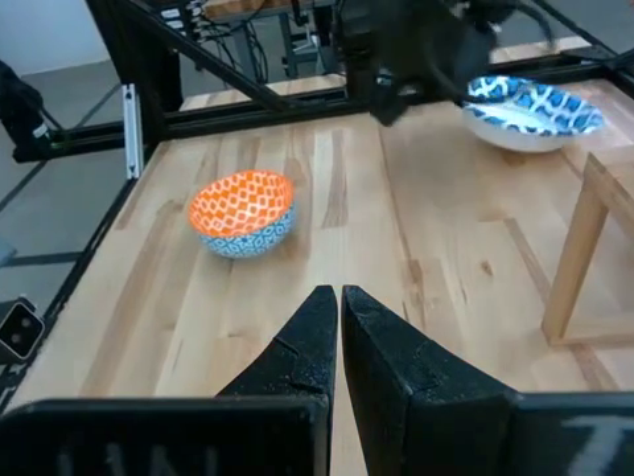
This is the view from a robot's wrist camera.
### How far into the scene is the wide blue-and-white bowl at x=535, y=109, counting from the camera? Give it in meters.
It's 0.562 m away.

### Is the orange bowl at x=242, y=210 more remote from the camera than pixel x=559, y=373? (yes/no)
yes

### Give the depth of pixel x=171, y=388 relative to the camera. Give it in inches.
14.5 in from the camera.

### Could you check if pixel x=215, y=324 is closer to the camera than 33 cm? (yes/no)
no

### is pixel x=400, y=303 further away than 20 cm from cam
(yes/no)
yes

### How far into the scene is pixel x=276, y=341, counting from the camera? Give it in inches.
It's roughly 2.9 in from the lens.

